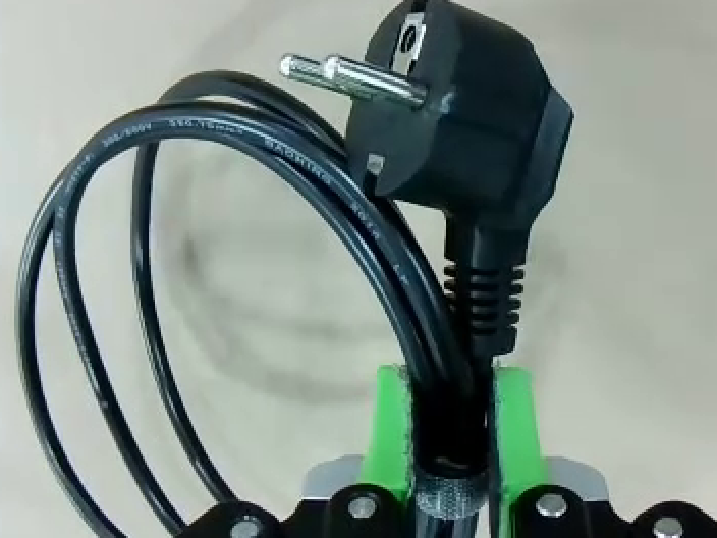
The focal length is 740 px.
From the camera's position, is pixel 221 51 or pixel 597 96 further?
pixel 221 51

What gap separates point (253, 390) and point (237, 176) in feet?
0.27

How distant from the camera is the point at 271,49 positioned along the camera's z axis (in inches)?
8.88

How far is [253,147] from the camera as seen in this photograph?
14.3 cm

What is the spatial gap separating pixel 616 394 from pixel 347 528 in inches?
6.39

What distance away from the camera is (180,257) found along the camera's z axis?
0.26 metres

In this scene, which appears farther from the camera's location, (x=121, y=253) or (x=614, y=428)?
(x=121, y=253)

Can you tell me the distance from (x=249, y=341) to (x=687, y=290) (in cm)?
15.3

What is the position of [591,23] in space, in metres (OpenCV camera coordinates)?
(0.067, -0.071, 0.196)

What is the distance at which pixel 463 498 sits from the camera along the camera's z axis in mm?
144

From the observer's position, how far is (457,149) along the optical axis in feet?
0.40

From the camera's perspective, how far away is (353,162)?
0.453 feet

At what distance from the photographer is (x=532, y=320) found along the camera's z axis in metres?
0.23

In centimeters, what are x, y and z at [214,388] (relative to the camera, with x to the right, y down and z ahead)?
(-5.6, 4.6, 27.6)

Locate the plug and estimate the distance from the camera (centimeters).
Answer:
[457, 125], 11.9 centimeters

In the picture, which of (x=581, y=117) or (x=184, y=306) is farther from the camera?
(x=184, y=306)

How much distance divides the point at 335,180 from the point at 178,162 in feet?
0.41

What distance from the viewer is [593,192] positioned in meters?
0.21
